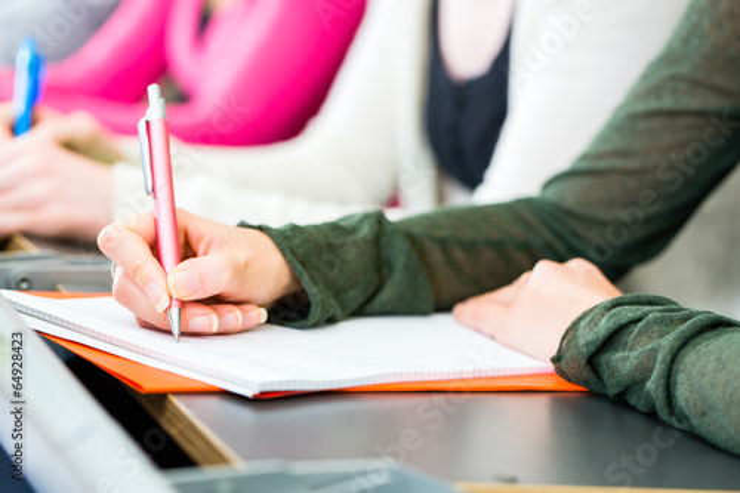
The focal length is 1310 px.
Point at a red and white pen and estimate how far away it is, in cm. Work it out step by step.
Location: (162, 191)
Edge pixels: (150, 88), (176, 339)
Apparent size = √((176 - 150)² + (339 - 88)²) = 252 px
Physical size ≈ 13.5 cm
Distance = focal length × physical size / apparent size = 1310 × 13.5 / 252 = 70.2 cm
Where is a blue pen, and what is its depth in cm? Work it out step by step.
Location: (27, 83)
Edge pixels: (21, 133), (31, 37)
Apparent size = √((31 - 21)² + (133 - 37)²) = 97 px
Physical size ≈ 7.8 cm
Distance = focal length × physical size / apparent size = 1310 × 7.8 / 97 = 105.3 cm
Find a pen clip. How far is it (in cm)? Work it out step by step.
Location: (145, 154)
Edge pixels: (142, 119), (148, 194)
Apparent size = √((148 - 142)² + (194 - 119)²) = 75 px
Physical size ≈ 4.0 cm
Distance = focal length × physical size / apparent size = 1310 × 4.0 / 75 = 69.9 cm
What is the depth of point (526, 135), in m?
1.08
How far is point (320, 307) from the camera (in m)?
0.77
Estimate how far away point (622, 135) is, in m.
0.93
